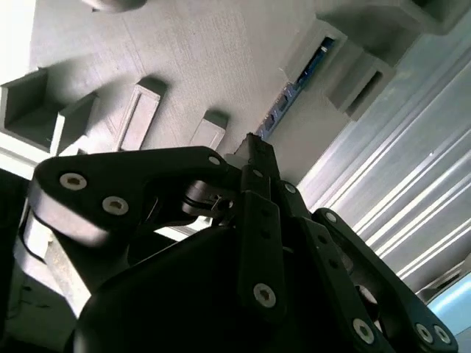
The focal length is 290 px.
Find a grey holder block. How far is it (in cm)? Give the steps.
Position in the image: (149, 90)
Endpoints: (126, 110), (150, 121)
Span in the image = √((150 - 126)² + (121 - 110)²) = 26 px
True span ≈ 1.7 cm
Depth = focal length × true span / span in the image = 290 × 1.7 / 26 = 19.0 cm
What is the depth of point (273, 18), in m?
0.169
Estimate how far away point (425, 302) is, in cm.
26.2
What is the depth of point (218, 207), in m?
0.116
